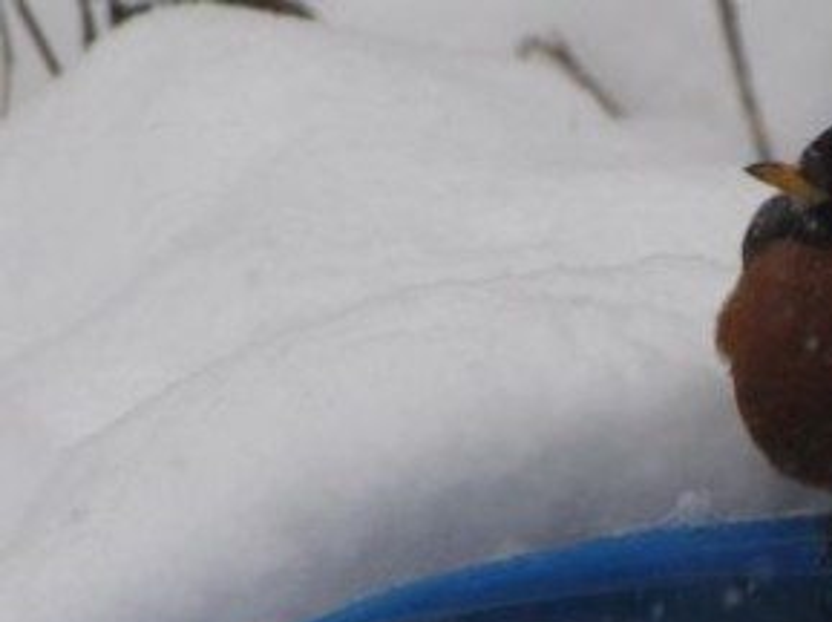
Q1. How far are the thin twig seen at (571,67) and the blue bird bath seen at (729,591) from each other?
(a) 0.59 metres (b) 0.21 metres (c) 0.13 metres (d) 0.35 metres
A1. a

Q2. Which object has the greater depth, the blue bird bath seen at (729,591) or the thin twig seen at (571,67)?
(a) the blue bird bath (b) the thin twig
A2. b

